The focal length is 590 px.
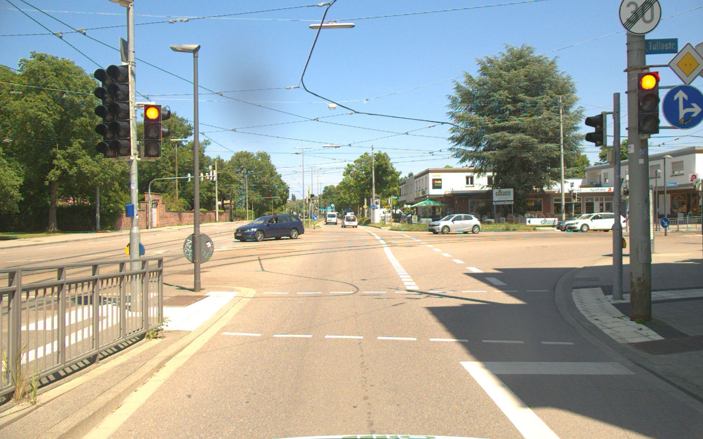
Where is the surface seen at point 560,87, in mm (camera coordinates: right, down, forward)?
(21408, -12862, 62319)

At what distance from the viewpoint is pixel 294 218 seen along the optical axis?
36.4 metres

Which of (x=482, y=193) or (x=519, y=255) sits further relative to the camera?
(x=482, y=193)

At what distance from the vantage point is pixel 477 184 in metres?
77.1

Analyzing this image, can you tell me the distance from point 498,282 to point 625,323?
4.91 metres

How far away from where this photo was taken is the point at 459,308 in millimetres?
9773

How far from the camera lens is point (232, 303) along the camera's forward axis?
10299mm

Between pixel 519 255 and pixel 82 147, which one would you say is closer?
pixel 519 255

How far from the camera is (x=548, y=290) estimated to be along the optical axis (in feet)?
38.9

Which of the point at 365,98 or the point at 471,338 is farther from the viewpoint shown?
the point at 365,98

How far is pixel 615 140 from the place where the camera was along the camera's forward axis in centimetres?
1031

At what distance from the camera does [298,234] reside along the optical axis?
36401 mm

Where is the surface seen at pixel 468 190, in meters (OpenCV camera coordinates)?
(13.68, -3.04, 72.54)

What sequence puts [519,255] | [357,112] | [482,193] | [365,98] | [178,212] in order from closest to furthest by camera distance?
[519,255] → [357,112] → [365,98] → [482,193] → [178,212]

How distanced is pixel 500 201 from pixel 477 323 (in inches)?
2245

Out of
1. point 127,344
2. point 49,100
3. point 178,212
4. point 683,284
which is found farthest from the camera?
point 178,212

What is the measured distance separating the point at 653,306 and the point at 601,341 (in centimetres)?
255

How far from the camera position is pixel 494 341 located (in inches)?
289

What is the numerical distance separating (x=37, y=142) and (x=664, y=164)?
58764 millimetres

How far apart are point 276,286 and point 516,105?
173 feet

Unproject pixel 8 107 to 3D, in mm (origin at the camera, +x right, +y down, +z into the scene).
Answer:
(-28764, -8533, 48697)

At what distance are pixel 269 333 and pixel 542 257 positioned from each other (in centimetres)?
1415

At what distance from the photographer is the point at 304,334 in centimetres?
766
